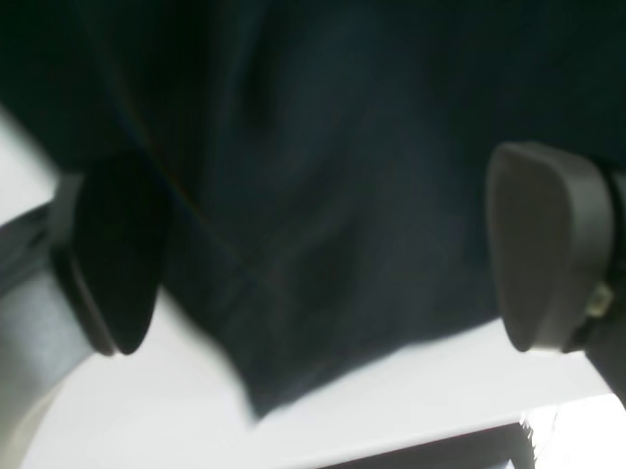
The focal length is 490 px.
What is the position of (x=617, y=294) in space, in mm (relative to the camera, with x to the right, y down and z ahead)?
(46, 9, 71)

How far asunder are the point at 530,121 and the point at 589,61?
0.071 ft

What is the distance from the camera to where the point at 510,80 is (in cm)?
12.9

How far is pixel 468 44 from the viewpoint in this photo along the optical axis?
0.125m

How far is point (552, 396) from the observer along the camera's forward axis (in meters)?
0.183

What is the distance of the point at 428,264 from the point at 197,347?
9.6 cm

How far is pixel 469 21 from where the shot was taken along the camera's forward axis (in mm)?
123

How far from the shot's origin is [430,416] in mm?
188

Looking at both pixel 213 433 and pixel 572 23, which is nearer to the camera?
pixel 572 23

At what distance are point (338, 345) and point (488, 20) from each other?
10.4 centimetres

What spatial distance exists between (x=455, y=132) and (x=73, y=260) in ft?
0.331

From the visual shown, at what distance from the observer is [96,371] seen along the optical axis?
199mm

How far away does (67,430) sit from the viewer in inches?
8.19

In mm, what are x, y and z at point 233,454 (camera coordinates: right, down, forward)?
(-32, 88, 203)

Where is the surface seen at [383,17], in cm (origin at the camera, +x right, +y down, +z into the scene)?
(1.8, -5.6, 12.2)

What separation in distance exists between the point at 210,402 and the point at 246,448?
0.081 ft

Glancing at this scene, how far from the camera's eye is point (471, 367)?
18.1cm

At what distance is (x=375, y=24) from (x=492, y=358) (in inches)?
4.97

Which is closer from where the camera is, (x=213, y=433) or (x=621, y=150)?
(x=621, y=150)

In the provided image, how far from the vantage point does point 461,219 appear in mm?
142
